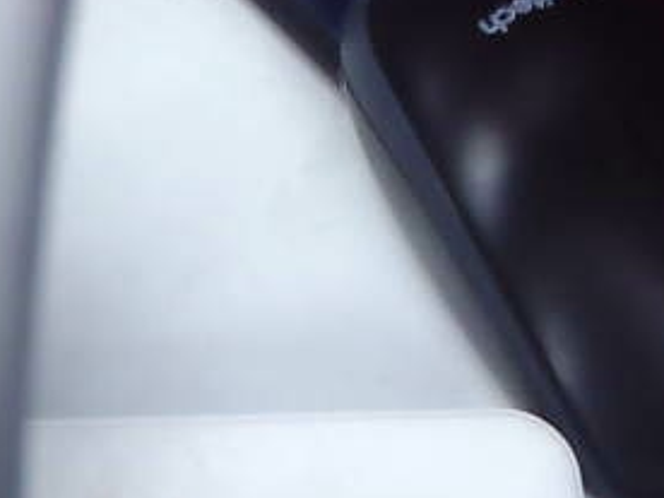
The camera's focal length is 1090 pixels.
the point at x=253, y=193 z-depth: 8.9 inches
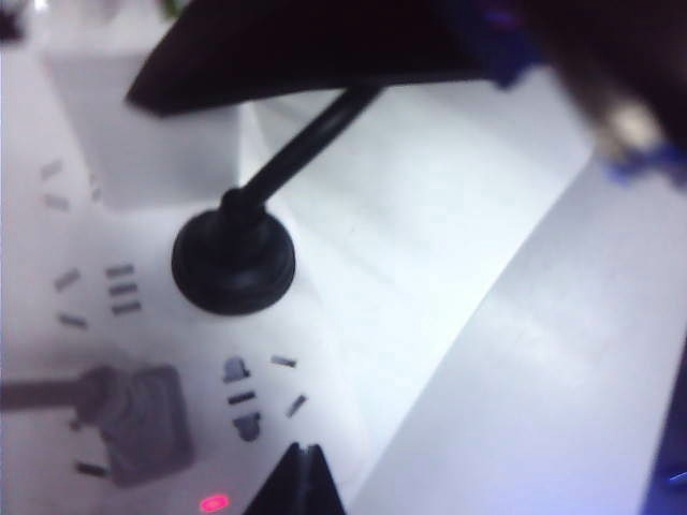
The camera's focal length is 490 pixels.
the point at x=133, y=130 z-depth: 5.1 inches
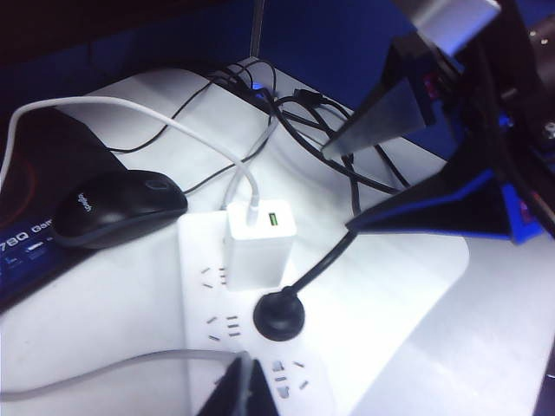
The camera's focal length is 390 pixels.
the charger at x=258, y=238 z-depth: 10.2 inches
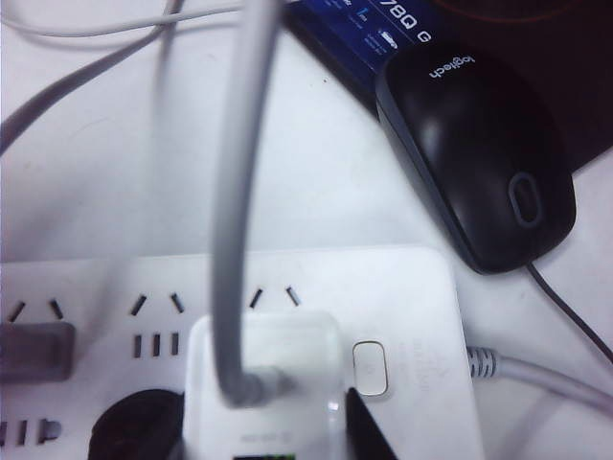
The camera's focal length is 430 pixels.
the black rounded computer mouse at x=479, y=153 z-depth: 6.8 inches
